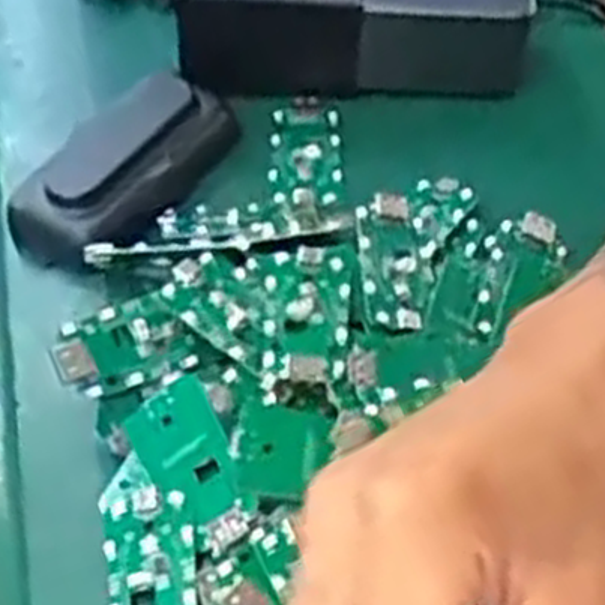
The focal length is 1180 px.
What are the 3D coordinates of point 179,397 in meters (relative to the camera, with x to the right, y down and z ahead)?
(-0.044, 0.034, 0.423)

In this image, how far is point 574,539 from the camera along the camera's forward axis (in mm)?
261

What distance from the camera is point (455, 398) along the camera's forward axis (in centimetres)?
28.7

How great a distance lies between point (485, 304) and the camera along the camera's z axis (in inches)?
18.29

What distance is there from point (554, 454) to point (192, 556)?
6.51 inches

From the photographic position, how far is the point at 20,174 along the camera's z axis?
0.513 meters

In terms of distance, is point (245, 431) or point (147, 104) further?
point (147, 104)

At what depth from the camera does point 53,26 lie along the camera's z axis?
0.598 metres

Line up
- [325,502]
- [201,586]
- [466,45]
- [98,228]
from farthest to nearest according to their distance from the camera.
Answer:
[466,45]
[98,228]
[201,586]
[325,502]

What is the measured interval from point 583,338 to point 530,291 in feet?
0.577

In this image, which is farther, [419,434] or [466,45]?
[466,45]

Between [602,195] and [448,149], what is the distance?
0.096m

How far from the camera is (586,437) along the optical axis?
0.269 metres

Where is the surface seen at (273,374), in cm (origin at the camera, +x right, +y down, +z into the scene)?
(-1.0, 2.6, 42.1)

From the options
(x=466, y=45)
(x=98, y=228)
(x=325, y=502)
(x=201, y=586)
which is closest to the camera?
(x=325, y=502)

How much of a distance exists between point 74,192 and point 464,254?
16.1 centimetres

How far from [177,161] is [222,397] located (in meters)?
0.130

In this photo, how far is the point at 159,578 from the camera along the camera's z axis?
389 millimetres

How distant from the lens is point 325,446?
0.403m

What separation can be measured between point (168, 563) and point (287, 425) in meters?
0.061

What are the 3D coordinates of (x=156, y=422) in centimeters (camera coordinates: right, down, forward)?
(-5.2, 4.3, 41.9)

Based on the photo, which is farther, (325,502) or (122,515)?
(122,515)

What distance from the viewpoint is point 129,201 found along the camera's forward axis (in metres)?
0.492
